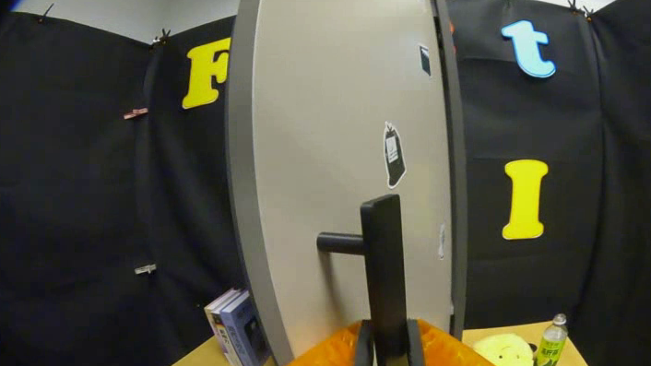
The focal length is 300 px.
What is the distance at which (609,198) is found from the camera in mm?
635

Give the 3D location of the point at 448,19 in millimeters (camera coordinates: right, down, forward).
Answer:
(157, -270, 343)

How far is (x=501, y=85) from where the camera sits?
0.748 metres

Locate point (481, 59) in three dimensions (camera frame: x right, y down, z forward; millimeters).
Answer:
(447, -442, 755)

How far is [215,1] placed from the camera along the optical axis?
96.4 centimetres

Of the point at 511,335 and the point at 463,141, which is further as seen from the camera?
the point at 511,335

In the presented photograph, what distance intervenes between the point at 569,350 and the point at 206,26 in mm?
1628

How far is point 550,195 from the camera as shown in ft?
2.406

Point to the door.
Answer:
(338,131)

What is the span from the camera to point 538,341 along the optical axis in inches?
21.24

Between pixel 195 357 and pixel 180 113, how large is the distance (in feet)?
2.949

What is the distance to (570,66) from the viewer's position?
2.176ft

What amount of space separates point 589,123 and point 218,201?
1219 mm

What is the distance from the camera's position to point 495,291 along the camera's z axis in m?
0.810

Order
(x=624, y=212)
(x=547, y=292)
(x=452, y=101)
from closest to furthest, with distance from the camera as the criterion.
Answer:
(x=452, y=101)
(x=624, y=212)
(x=547, y=292)

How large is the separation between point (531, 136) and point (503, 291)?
0.586 metres

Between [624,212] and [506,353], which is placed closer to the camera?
[506,353]

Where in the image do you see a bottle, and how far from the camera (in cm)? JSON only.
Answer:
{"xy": [550, 345], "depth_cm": 39.9}

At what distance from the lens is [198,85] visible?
93.2 centimetres
